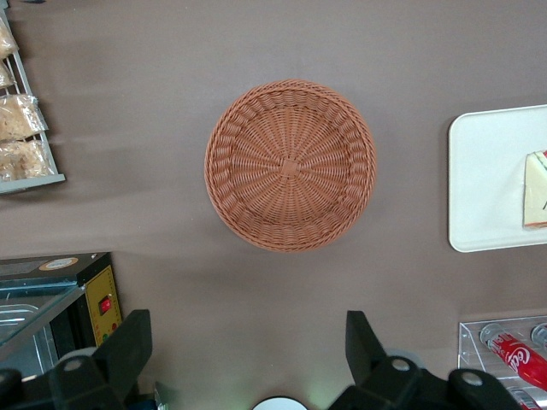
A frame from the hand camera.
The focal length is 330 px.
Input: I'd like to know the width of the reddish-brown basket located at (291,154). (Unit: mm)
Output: 288mm.
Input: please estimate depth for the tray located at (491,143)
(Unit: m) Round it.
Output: 0.61m.
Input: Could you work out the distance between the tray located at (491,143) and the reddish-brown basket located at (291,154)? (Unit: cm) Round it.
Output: 37cm.
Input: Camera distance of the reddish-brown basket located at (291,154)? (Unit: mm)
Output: 600mm.
